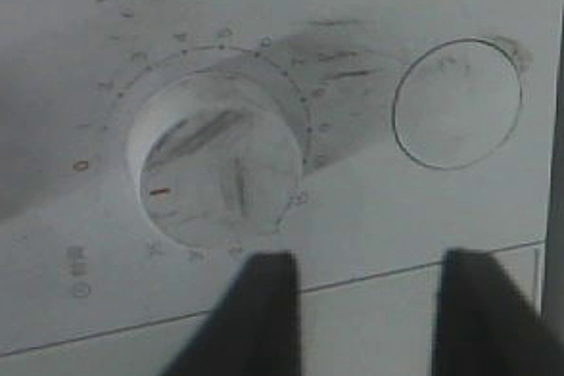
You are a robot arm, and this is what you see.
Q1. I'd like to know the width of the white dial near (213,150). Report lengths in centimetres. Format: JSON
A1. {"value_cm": 3.5}

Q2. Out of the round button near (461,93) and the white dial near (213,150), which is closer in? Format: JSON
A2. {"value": "white dial"}

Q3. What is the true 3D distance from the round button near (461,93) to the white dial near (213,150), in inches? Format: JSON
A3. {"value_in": 2.7}

